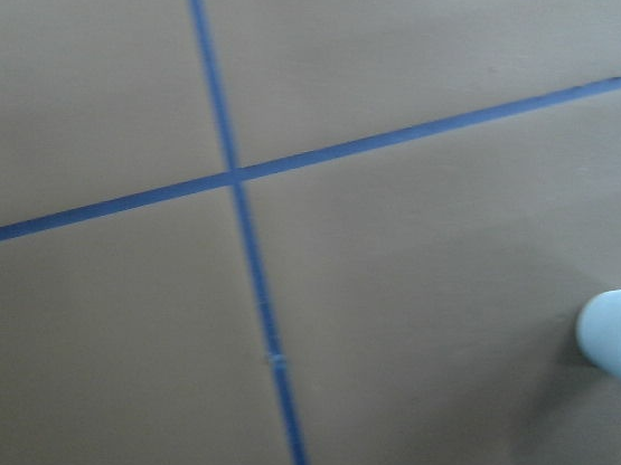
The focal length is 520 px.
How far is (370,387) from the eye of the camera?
369 mm

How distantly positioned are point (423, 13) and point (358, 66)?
65mm

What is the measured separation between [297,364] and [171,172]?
6.47 inches

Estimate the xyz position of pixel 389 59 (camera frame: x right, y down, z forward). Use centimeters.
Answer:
(6.0, -13.0, 38.7)

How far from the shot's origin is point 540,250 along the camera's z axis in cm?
37.9

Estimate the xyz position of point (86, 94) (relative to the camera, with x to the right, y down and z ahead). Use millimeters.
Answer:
(-163, -101, 381)

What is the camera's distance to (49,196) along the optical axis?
1.229ft

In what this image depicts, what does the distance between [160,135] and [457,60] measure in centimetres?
22.7

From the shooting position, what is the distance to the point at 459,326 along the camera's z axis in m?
0.373

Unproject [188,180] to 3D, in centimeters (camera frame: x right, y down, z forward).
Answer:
(-8.8, -3.8, 37.8)

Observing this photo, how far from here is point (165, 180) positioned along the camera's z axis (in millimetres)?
377

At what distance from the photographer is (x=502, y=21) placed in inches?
15.39

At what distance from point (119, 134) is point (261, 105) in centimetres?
10.5

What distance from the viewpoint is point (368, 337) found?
0.371 m

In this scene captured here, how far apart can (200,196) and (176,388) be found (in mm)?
136

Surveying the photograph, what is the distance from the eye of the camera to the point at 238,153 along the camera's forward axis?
380 mm

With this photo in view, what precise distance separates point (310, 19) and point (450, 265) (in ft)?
0.690

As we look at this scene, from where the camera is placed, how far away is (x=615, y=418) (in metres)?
0.370
